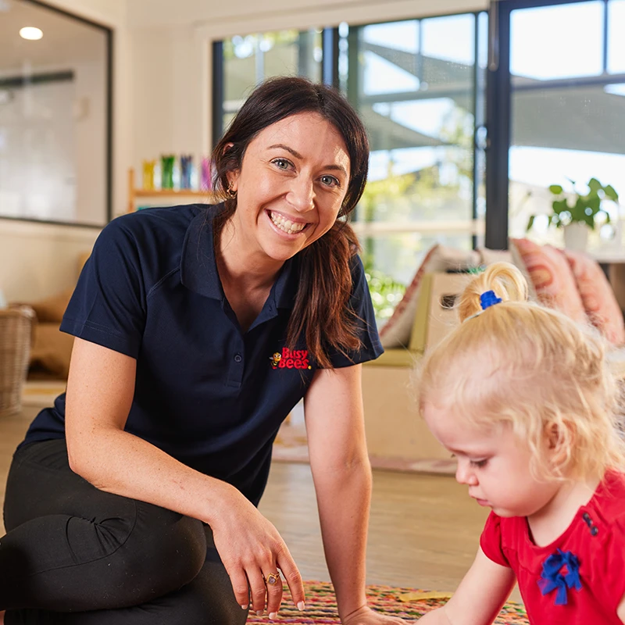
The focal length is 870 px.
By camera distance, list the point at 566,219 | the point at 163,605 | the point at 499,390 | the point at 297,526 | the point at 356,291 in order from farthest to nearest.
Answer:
1. the point at 566,219
2. the point at 297,526
3. the point at 356,291
4. the point at 163,605
5. the point at 499,390

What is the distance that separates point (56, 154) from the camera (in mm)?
5707

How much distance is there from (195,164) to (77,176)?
80cm

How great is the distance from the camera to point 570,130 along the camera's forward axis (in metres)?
5.30

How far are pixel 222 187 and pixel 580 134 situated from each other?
14.3 feet

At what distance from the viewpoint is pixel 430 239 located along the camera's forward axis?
5.59 m

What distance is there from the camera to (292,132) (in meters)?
1.27

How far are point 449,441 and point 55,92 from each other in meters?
5.32

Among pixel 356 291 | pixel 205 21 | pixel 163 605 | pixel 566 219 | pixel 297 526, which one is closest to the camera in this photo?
pixel 163 605

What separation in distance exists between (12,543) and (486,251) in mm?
2908

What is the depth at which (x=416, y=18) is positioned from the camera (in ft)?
18.1

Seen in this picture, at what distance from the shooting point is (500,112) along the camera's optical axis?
5387 millimetres

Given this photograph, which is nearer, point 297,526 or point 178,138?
point 297,526

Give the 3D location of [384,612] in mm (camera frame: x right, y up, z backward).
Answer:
(133, -552, -1601)

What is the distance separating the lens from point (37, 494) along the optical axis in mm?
1343

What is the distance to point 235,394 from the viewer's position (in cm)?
136

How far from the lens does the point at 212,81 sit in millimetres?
6086

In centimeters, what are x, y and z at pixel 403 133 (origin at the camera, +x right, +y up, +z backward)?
(59, 115, -562)

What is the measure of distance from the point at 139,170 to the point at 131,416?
16.5 feet

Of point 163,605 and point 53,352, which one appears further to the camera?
point 53,352

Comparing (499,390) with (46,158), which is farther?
(46,158)

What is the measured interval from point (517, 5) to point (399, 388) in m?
3.17

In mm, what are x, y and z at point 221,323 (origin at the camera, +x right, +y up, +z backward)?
(-141, -18, -1352)
